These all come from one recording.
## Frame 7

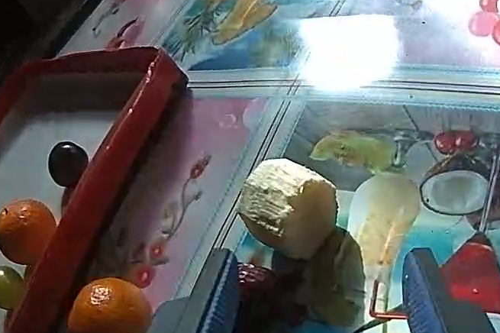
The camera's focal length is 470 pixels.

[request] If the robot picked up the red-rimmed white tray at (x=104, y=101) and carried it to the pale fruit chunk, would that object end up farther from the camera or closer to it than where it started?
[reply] Closer
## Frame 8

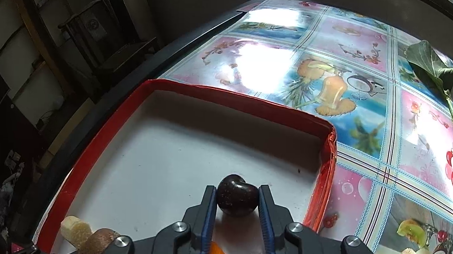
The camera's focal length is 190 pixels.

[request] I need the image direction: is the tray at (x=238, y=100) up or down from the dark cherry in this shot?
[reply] Up
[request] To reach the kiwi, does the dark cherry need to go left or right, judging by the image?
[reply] Left
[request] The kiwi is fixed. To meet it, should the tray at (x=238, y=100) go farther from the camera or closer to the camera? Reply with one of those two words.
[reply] Closer
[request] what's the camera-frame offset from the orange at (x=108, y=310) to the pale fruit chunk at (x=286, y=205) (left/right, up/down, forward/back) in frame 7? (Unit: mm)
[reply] Right: 65 millimetres / up: 41 millimetres / forward: 1 millimetre
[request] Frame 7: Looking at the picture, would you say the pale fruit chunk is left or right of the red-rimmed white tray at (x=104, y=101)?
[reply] Right
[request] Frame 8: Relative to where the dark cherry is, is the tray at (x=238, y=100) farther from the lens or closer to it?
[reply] Farther
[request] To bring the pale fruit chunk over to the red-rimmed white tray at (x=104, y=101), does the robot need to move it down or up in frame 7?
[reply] Up
